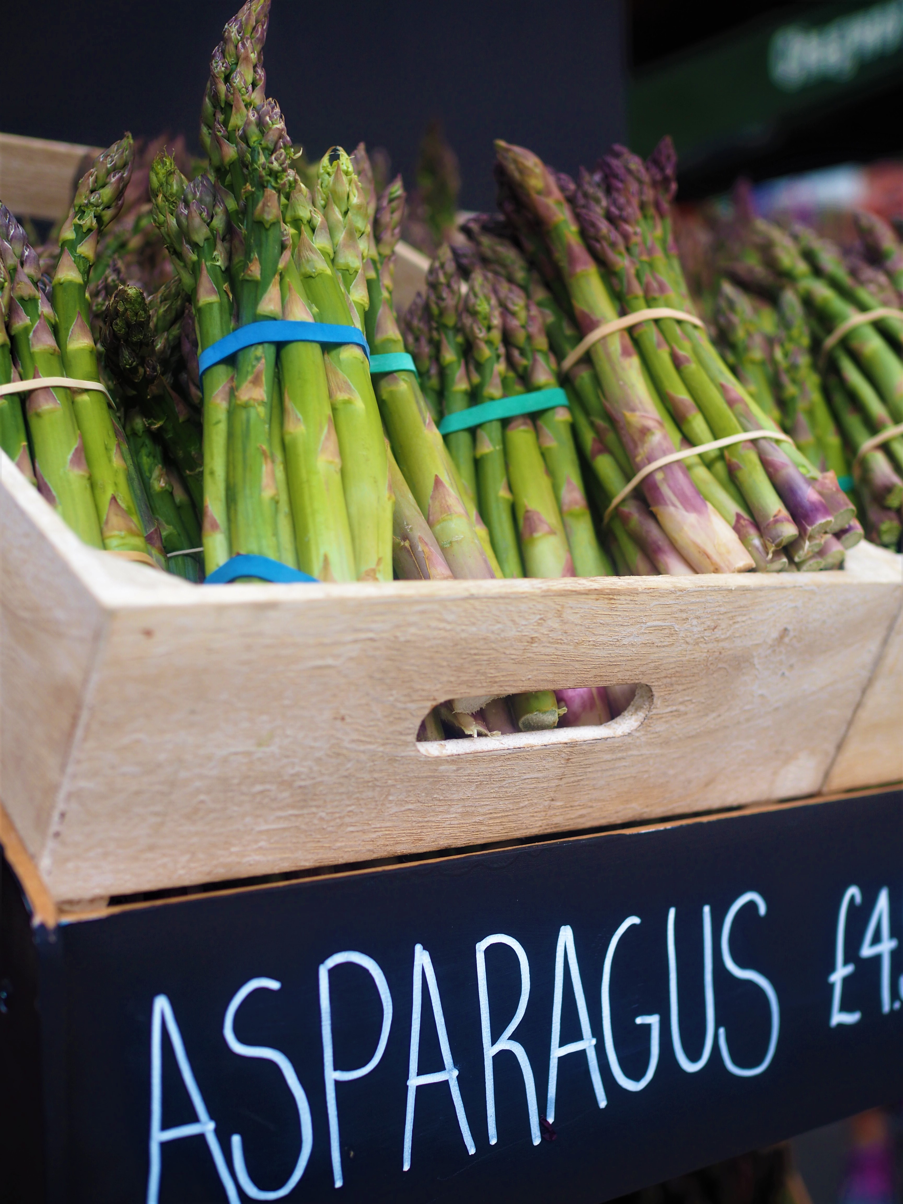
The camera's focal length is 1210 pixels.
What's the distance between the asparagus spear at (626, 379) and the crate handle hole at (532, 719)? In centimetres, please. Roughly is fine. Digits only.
18

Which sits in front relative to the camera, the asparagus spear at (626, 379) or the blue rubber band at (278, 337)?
blue rubber band

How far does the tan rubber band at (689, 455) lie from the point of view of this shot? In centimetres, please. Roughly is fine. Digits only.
52

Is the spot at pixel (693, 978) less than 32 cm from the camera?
No.

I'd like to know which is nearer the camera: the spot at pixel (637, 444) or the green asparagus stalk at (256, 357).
green asparagus stalk at (256, 357)

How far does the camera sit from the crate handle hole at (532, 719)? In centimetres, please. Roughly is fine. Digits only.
46

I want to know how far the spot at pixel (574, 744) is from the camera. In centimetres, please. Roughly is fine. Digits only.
43

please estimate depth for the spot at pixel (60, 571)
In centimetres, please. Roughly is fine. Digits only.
35

